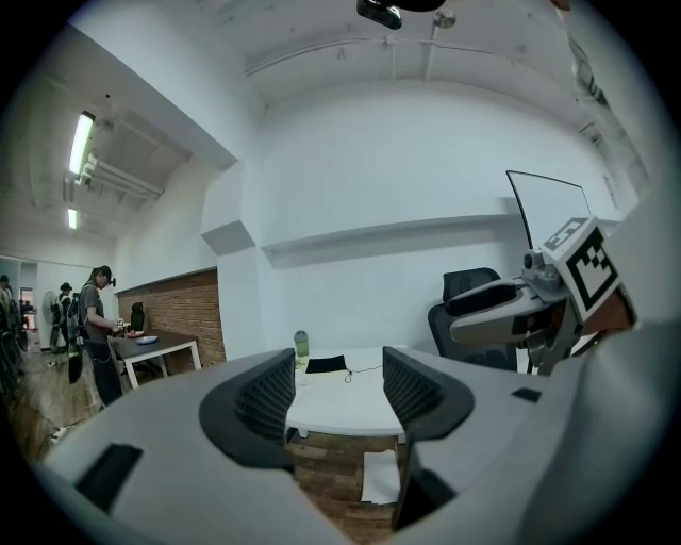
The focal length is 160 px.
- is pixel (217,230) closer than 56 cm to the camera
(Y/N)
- N.
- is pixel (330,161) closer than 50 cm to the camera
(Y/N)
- N.
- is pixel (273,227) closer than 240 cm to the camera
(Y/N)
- Y.
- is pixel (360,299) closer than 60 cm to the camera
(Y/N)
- N.
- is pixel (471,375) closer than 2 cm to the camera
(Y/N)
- N.
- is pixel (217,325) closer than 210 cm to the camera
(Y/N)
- Y.
